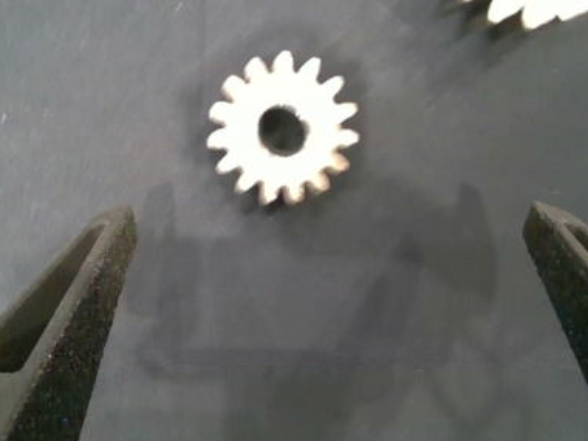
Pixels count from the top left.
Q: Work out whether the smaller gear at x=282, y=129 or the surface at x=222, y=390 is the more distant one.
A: the surface at x=222, y=390
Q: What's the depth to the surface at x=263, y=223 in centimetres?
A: 17.4 cm
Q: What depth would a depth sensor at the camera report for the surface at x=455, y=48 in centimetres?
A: 16.0 cm
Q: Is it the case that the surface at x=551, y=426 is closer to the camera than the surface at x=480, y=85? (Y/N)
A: N
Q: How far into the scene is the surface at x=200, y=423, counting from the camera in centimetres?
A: 19.5 cm
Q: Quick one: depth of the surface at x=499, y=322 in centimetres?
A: 18.2 cm
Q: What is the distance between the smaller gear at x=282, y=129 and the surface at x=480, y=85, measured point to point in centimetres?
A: 6.4 cm
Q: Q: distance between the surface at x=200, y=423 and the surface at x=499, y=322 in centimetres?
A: 12.0 cm
